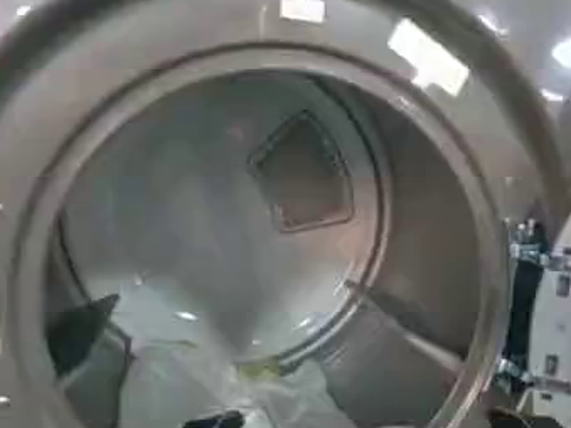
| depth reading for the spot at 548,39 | 0.238 m |
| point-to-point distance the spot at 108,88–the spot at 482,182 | 0.155 m |
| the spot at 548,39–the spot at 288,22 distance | 0.114 m |
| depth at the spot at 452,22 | 0.228 m |
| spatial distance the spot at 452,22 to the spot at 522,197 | 0.080 m |
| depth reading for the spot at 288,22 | 0.224 m |
